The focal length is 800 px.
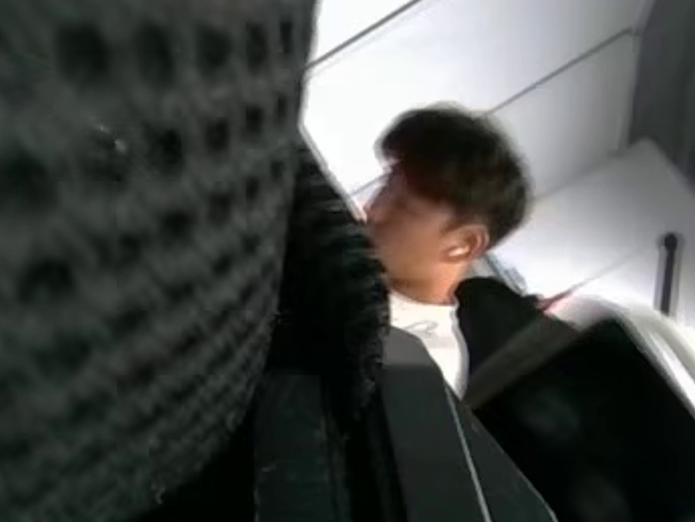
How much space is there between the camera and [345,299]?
0.076 meters

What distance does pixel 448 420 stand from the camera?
2.82 inches

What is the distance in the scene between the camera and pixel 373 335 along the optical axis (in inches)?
2.93

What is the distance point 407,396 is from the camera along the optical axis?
72mm

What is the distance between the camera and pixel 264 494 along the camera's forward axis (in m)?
0.062

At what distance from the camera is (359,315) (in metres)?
0.075

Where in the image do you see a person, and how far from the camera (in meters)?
[448, 198], 0.945 meters

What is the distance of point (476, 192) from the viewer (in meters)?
0.949

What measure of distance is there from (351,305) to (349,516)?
2.0 cm

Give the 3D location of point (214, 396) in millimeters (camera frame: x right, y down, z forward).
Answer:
(-12, 12, 69)

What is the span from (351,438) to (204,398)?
1.4 centimetres

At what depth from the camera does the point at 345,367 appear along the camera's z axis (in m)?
0.072

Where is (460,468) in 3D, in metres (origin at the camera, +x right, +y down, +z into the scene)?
(0.009, 0.017, 0.068)
